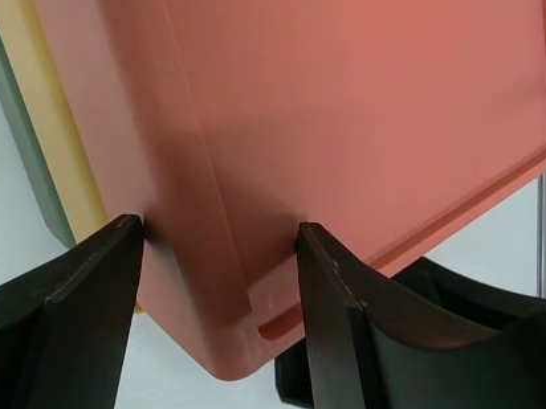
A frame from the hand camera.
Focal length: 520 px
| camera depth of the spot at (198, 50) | 12.0 cm. |
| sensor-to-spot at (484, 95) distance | 18.8 cm. |
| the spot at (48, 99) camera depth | 17.6 cm. |
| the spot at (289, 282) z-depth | 15.0 cm. |
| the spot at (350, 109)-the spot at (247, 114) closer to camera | The spot at (247, 114). |
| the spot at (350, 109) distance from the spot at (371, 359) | 9.7 cm. |
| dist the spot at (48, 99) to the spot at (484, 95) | 15.5 cm. |
